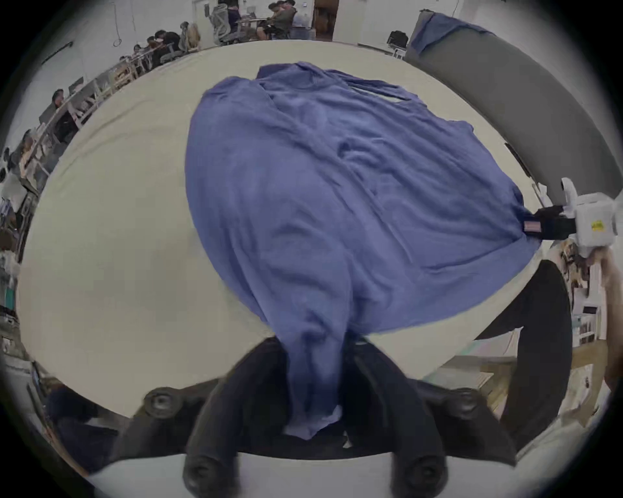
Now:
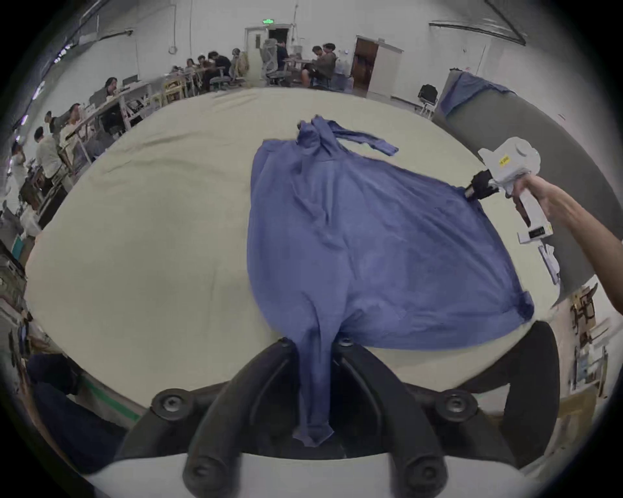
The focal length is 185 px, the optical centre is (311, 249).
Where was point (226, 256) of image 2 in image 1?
[163, 210]
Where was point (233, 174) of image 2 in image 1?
[176, 122]
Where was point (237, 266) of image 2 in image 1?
[174, 218]
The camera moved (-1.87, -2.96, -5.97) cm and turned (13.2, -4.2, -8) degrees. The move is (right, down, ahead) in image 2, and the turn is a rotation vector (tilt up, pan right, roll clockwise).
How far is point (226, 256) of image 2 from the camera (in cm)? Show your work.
Match in image 1: (163, 210)
Lens distortion: too large to triangulate
Depth by eye ≈ 20.6 cm
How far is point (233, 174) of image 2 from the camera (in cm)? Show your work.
Match in image 1: (176, 122)
Lens distortion: too large to triangulate
Depth by eye ≈ 29.5 cm
